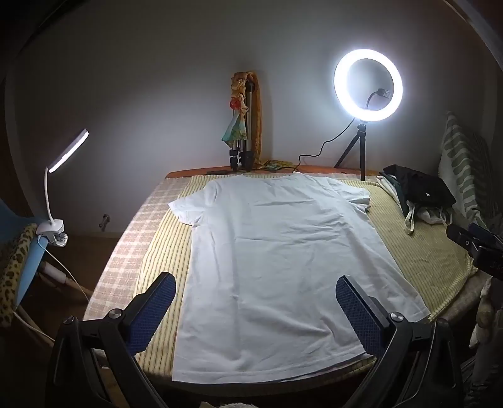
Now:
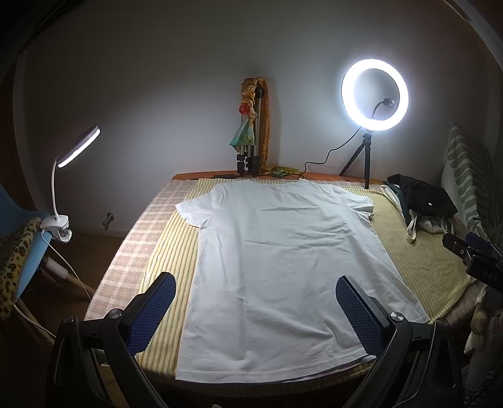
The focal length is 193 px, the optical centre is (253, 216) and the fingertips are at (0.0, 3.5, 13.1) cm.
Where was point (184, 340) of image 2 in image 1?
[179, 340]
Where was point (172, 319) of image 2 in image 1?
[167, 319]
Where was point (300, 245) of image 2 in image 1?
[295, 240]
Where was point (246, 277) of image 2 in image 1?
[240, 274]
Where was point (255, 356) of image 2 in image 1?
[250, 355]
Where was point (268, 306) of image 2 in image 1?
[263, 303]
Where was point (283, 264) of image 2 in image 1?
[278, 259]
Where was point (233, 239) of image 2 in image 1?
[227, 236]
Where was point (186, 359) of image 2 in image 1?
[182, 359]
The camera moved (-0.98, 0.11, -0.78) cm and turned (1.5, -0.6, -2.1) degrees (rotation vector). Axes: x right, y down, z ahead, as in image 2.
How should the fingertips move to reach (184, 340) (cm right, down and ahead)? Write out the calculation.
In image 1: (179, 340)
Lens distortion: too large to triangulate
Depth: about 21.9 cm
Right of the camera: about -9.9 cm
Down from the camera: about 17.7 cm
From the fingertips = (right, down, depth) - fingertips = (-9.9, 17.7, 21.9) - (0.0, 3.5, 13.1) = (-9.9, 14.2, 8.8) cm
Between the fingers? no
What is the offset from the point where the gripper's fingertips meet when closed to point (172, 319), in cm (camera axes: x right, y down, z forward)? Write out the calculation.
In image 1: (167, 319)
Lens distortion: too large to triangulate
Depth: about 24.9 cm
Right of the camera: about -12.6 cm
Down from the camera: about 16.1 cm
From the fingertips = (right, down, depth) - fingertips = (-12.6, 16.1, 24.9) - (0.0, 3.5, 13.1) = (-12.6, 12.6, 11.8) cm
Between the fingers? no
